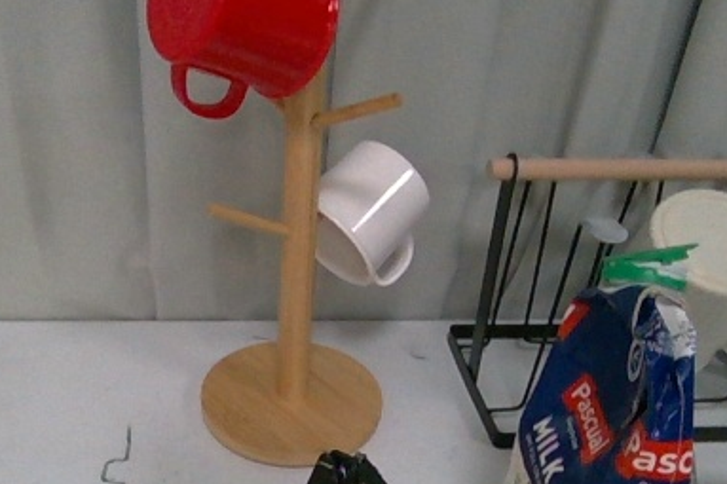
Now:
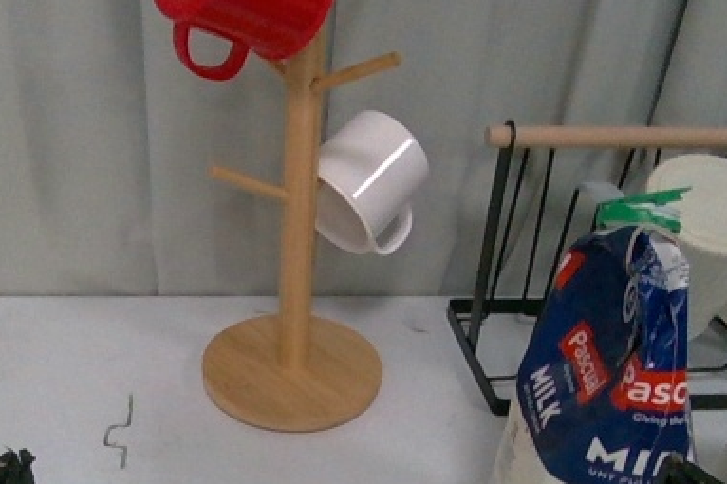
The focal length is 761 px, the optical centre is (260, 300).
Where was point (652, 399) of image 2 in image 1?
[657, 468]
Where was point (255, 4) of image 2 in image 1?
[254, 46]
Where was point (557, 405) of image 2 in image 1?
[560, 461]
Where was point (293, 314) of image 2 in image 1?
[292, 347]
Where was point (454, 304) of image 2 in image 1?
[455, 330]
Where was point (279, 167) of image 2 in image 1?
[279, 201]
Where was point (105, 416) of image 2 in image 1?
[103, 450]
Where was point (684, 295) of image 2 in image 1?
[690, 362]
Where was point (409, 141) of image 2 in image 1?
[409, 172]
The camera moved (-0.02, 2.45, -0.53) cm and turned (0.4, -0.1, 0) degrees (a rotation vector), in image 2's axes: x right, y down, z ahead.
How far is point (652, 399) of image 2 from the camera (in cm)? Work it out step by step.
Same point in image 1: (657, 468)
Lens distortion: small
Without the rotation = (657, 468) rotated by (-0.4, 0.1, 0) degrees = (659, 474)
Parallax in y = 474 − 399 = 75 px
Pixels from centre = 474 − 300 = 174 px
Depth = (focal length × move down − pixels from centre × move ahead) ÷ parallax = (761 × 2.45 − 174 × (-0.53)) ÷ 75 = (1864.45 − (-92.22)) ÷ 75 = 1956.67 ÷ 75 = 26.1 cm
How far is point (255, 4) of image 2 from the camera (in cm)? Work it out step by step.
Same point in image 1: (254, 46)
Lens distortion: small
Without the rotation = (254, 46) rotated by (-0.4, 0.1, 0) degrees = (255, 52)
Parallax in y = 52 − 4 = 48 px
Pixels from centre = 52 − 300 = -248 px
Depth = (focal length × move down − pixels from centre × move ahead) ÷ parallax = (761 × 2.45 − (-248) × (-0.53)) ÷ 48 = (1864.45 − 131.44) ÷ 48 = 1733.01 ÷ 48 = 36.1 cm
